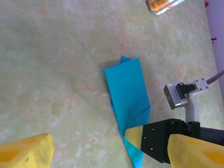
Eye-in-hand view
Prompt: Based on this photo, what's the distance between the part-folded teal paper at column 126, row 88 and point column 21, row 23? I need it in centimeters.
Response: 18.2 centimeters

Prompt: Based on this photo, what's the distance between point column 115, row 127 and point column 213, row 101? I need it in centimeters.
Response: 45.3 centimeters

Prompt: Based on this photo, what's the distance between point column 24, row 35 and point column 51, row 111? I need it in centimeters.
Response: 10.0 centimeters

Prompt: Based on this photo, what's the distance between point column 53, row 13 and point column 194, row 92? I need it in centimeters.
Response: 23.9 centimeters

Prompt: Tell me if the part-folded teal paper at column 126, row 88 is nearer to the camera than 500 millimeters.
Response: yes

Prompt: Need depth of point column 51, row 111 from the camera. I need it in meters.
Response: 0.193 meters

